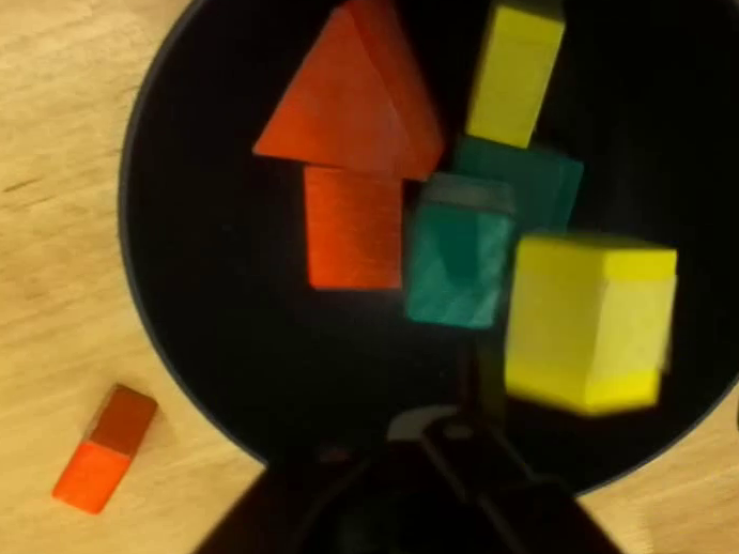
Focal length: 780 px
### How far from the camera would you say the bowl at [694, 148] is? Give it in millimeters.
216

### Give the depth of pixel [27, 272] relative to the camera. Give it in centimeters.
27.5

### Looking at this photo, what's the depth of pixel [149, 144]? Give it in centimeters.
19.2

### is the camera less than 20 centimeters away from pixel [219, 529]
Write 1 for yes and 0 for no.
1

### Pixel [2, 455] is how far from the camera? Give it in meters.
0.307

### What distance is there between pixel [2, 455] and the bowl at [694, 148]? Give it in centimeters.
26.3

